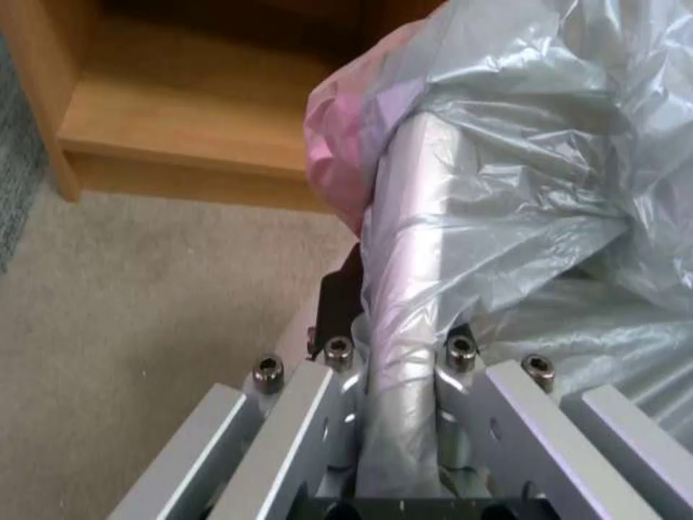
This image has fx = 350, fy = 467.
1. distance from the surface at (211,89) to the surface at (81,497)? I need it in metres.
0.358 metres
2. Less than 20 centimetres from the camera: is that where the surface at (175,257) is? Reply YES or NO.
NO
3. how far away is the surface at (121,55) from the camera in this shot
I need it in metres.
0.436 metres
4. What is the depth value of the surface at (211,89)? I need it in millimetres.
455 millimetres
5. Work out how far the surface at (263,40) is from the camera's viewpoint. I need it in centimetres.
54.2 centimetres
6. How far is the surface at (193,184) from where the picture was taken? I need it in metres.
0.428 metres
